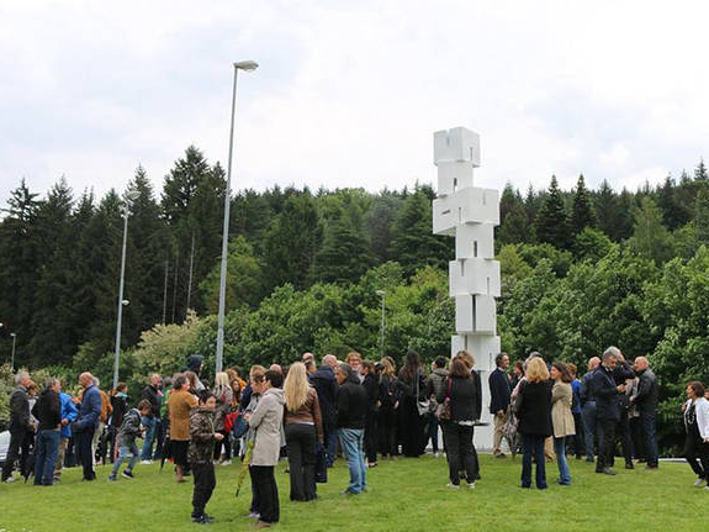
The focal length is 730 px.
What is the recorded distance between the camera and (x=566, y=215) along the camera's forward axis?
7037cm

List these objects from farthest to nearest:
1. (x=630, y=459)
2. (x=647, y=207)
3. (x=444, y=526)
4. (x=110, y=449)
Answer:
(x=647, y=207) > (x=110, y=449) > (x=630, y=459) > (x=444, y=526)

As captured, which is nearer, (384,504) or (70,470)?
(384,504)

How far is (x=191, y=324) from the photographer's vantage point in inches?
2355

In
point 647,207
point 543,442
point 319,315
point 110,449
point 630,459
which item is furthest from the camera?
point 647,207

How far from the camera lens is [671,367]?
102 ft

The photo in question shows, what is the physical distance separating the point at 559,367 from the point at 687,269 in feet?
81.0

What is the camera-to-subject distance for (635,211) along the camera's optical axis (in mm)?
77927

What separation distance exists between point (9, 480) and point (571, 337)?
1121 inches

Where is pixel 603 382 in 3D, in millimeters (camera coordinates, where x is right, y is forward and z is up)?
(3942, 11648, -1835)

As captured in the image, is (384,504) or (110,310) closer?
(384,504)

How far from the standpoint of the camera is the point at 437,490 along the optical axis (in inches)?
415

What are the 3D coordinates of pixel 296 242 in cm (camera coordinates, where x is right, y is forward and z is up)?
(-596, 7553, 241)

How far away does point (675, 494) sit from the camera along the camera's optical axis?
1039 centimetres

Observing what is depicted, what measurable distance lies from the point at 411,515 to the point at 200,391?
4.70m

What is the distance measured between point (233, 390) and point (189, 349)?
42919 mm

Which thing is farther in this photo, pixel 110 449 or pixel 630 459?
pixel 110 449

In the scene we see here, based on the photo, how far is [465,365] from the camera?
10.6m

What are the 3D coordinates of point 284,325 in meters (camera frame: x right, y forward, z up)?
(-5.20, 54.25, -4.37)

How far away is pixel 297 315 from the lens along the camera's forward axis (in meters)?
53.3

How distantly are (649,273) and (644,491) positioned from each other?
29585 millimetres

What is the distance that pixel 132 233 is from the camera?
7505 centimetres

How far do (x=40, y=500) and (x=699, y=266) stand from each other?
109ft
